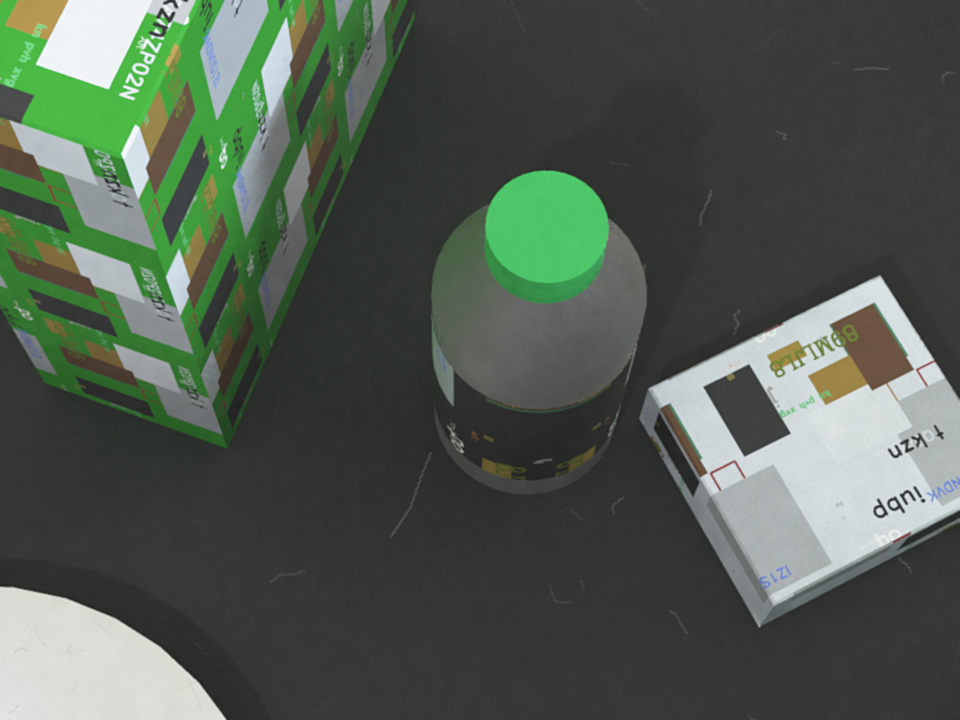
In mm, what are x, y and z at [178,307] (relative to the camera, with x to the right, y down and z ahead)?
(-75, -13, 470)

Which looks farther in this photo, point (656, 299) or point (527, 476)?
point (656, 299)

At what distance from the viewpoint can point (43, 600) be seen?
537mm

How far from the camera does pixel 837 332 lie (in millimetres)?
562

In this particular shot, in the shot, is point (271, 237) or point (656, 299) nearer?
point (271, 237)

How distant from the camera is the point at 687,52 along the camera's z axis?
628 mm

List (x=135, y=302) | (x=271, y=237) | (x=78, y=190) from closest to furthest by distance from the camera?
(x=78, y=190)
(x=135, y=302)
(x=271, y=237)

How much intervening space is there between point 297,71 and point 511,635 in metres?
0.178

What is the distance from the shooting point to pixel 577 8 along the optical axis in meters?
0.633

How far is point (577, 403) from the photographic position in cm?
50.0

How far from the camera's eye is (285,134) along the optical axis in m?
0.515

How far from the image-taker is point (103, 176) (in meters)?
0.404

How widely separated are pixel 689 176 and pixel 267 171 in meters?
0.163

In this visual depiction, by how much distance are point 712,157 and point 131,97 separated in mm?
265

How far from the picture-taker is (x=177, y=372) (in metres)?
0.520

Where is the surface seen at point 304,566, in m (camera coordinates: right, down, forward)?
(-0.053, 0.062, 0.564)

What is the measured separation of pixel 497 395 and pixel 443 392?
4.0 cm
